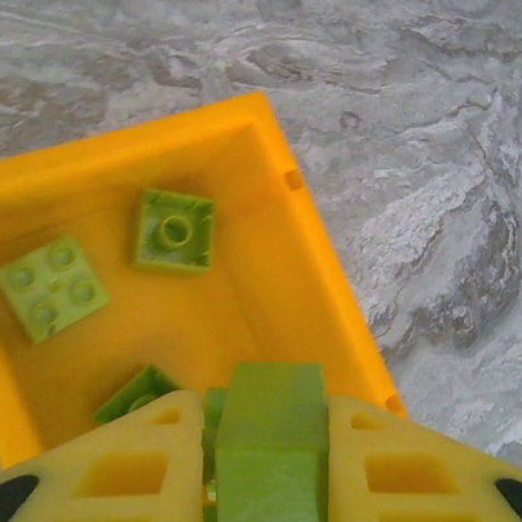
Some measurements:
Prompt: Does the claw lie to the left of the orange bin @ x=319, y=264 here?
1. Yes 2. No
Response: 1

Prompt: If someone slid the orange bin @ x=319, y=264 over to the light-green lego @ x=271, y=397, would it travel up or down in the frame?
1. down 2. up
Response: 1

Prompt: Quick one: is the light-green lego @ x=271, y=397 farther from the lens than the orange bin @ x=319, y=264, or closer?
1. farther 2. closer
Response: 2

